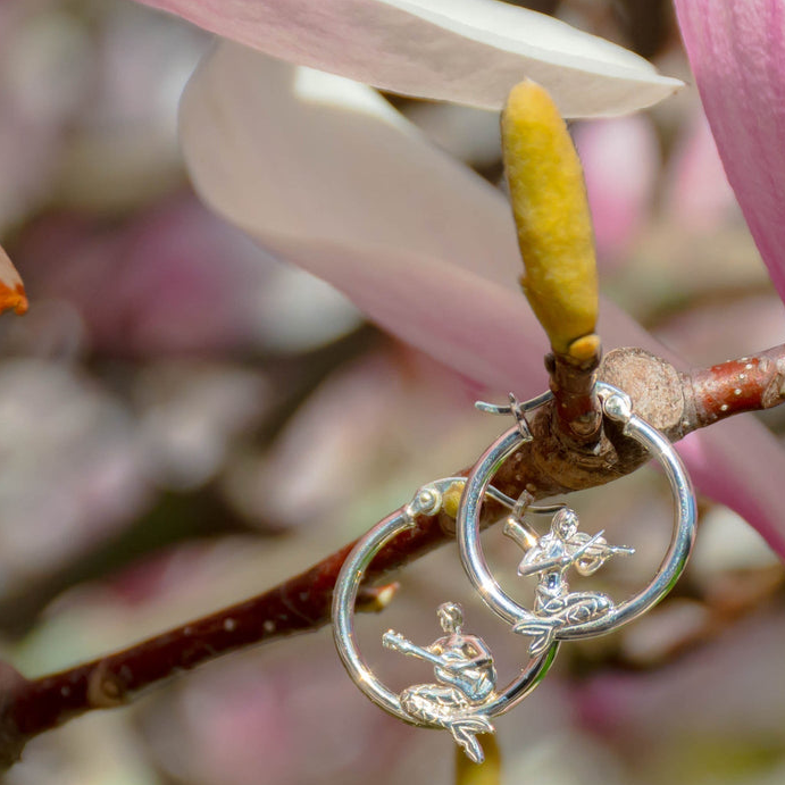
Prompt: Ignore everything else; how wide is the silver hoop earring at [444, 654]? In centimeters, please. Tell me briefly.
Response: 2.1 centimeters

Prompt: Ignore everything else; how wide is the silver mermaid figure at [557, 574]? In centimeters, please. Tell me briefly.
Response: 1.0 centimeters

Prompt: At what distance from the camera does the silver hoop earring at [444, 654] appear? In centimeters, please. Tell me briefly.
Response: 16.6 centimeters from the camera.

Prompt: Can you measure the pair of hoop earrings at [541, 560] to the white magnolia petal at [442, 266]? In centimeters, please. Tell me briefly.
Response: Approximately 2.7 centimeters.

